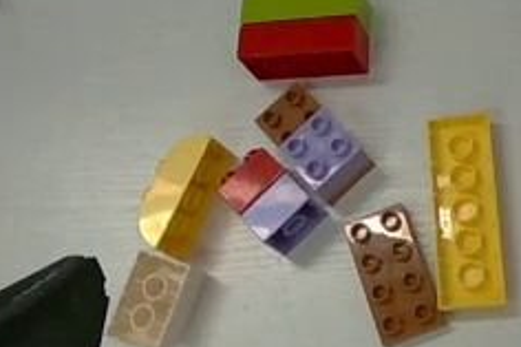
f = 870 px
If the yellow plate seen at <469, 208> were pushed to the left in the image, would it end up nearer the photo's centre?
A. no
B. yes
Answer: B
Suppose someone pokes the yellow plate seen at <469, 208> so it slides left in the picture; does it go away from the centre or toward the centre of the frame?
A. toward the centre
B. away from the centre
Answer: A
